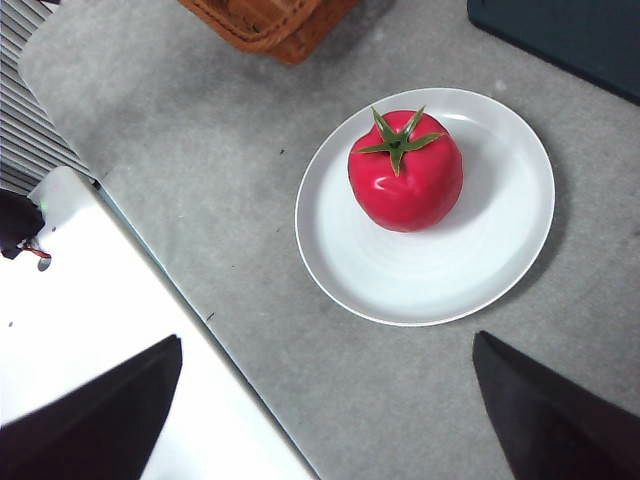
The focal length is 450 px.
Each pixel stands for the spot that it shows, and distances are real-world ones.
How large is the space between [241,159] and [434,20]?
21.1cm

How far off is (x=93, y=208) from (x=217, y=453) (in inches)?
11.31

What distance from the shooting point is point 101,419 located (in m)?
0.09

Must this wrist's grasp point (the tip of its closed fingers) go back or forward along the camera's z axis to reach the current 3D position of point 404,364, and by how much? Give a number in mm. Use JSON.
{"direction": "forward", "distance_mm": 185}

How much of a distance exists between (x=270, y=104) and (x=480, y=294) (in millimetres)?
266

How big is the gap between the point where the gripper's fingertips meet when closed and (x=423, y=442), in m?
0.20

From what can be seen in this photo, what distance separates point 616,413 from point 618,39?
0.34m

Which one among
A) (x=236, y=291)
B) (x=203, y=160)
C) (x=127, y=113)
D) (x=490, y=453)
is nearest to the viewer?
(x=490, y=453)

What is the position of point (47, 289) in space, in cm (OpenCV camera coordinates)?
(-28.5, 5.2, 46.1)

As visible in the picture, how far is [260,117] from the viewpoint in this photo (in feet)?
1.42

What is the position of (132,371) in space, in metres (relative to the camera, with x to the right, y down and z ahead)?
(-0.043, 0.029, 0.099)

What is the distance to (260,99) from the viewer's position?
44.2cm

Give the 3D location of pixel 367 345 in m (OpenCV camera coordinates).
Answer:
(0.028, 0.077, 0.323)

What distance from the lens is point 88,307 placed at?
433 mm

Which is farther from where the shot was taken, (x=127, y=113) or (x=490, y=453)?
(x=127, y=113)

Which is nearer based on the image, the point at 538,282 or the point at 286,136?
the point at 538,282

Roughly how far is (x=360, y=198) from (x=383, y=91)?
0.434 feet

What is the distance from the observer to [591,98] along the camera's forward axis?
12.60 inches

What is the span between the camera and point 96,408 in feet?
0.28

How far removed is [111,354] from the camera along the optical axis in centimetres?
40.4

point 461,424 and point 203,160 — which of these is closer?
point 461,424

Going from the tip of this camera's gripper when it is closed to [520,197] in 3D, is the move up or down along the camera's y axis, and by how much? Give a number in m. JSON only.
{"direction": "up", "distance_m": 0.058}

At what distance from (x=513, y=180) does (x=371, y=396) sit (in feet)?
0.59

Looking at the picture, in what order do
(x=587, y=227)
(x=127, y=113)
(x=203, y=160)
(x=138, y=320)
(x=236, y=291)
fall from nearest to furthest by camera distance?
(x=587, y=227) → (x=236, y=291) → (x=138, y=320) → (x=203, y=160) → (x=127, y=113)

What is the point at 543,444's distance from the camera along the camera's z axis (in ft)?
0.29

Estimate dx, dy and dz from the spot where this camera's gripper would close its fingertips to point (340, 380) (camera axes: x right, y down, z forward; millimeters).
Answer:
(8, 72, 198)

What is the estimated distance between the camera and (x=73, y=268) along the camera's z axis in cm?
45.7
